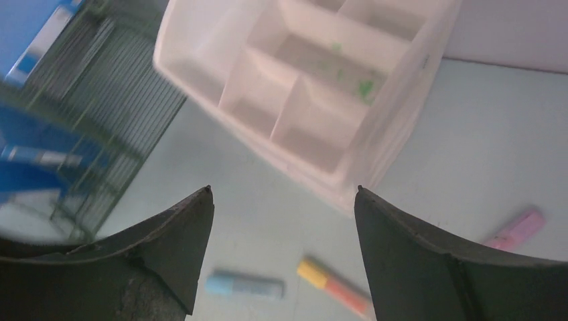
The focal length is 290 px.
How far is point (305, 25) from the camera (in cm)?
25.3
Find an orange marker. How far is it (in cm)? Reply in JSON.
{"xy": [322, 280], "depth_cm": 39.1}
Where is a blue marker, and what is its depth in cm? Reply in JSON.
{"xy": [224, 284], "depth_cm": 42.5}
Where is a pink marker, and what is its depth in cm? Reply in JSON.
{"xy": [512, 237], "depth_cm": 35.0}
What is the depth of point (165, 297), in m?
0.089
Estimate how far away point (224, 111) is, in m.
0.258
